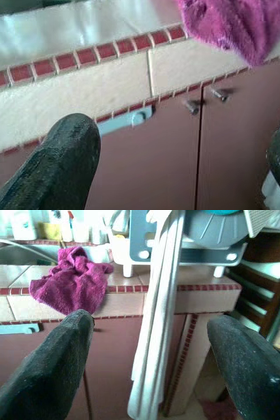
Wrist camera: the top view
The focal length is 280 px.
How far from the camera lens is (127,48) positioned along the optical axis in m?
0.283

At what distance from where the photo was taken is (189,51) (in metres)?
0.306

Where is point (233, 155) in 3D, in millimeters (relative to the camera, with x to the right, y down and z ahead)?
(213, 115, 598)

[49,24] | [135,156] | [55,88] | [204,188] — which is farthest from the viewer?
[204,188]

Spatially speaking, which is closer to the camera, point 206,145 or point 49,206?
point 49,206

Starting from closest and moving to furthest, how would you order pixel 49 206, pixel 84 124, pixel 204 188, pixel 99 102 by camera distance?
1. pixel 49 206
2. pixel 84 124
3. pixel 99 102
4. pixel 204 188

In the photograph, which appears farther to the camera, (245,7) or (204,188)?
(204,188)

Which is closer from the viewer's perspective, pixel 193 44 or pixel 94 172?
pixel 94 172

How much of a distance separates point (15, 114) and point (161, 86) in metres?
0.154

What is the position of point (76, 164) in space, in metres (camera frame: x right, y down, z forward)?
(-0.018, 0.017, 0.078)

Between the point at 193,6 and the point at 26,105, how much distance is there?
20.0 cm

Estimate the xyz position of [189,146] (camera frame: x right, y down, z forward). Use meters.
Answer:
(0.093, 0.079, 0.508)

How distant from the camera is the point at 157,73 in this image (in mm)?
307

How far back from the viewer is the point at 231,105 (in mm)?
484

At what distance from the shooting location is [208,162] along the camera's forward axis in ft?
1.878

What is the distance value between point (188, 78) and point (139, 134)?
0.461ft

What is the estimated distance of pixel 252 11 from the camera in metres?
0.315

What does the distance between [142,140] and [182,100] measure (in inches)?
3.66

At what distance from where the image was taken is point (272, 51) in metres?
0.361

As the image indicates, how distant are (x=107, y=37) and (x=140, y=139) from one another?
0.631 ft

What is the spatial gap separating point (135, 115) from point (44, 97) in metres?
0.150

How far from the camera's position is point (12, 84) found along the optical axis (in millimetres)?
251

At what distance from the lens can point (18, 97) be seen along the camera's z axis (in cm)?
25.7
